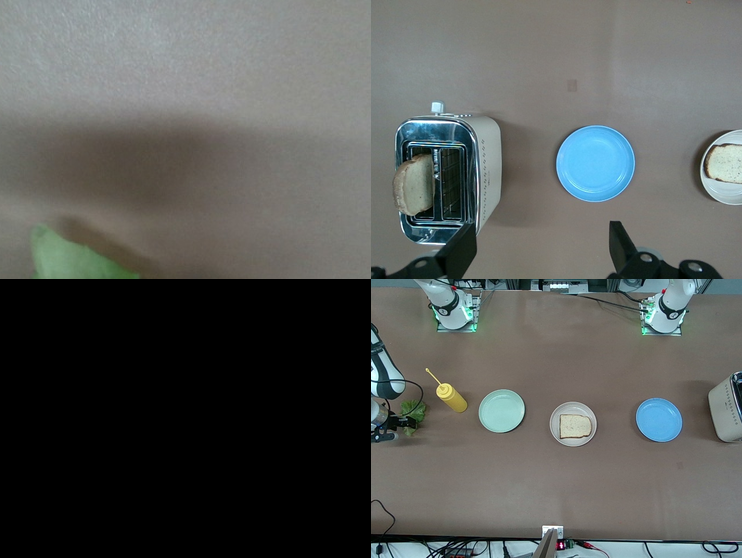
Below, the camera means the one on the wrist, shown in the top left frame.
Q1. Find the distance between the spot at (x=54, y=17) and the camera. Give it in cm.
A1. 15.0

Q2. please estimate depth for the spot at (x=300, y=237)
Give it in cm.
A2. 16.9

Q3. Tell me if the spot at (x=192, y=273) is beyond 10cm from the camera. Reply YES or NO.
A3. YES

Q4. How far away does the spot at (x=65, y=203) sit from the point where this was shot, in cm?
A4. 15.7

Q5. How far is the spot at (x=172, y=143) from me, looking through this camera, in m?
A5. 0.159

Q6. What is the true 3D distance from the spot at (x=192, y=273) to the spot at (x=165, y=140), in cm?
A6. 5.4

